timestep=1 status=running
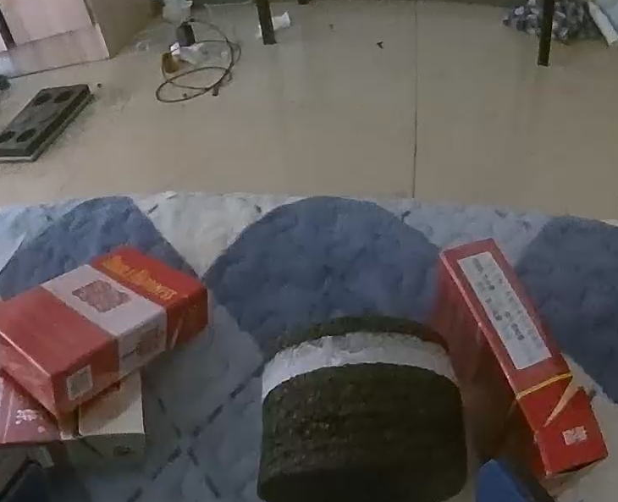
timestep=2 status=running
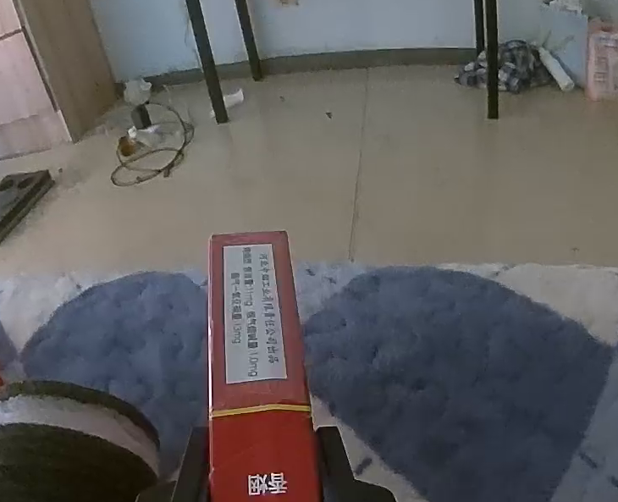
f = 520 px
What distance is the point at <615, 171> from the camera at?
118.9 cm
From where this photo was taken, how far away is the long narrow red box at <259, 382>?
11.1 cm
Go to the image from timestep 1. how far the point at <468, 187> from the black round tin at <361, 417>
97.3 cm
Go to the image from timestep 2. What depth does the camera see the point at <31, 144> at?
172.4 cm
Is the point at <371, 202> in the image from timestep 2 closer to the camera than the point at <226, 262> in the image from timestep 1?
no
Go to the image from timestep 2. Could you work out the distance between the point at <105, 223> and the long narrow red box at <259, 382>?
126.9 cm
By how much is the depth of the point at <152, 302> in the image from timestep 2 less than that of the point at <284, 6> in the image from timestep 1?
147.9 cm
